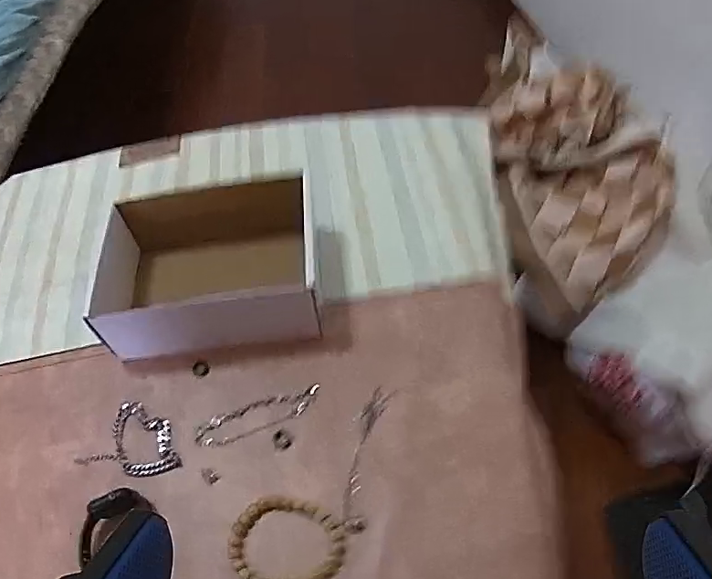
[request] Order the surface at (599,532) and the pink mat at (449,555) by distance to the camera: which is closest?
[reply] the pink mat at (449,555)
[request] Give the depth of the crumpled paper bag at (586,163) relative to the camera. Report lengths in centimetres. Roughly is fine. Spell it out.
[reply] eighty-five centimetres
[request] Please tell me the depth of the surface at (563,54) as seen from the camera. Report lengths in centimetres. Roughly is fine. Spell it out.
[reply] one hundred twenty-seven centimetres
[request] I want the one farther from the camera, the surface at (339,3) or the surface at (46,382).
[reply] the surface at (339,3)
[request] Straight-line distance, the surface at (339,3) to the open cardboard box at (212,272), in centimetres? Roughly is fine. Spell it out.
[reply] one hundred fifty centimetres
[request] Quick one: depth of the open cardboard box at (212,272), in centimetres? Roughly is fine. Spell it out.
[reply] fifty centimetres
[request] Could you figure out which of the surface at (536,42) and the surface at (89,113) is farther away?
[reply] the surface at (89,113)
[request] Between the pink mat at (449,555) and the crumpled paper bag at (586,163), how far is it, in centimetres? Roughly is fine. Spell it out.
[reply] seventy-one centimetres
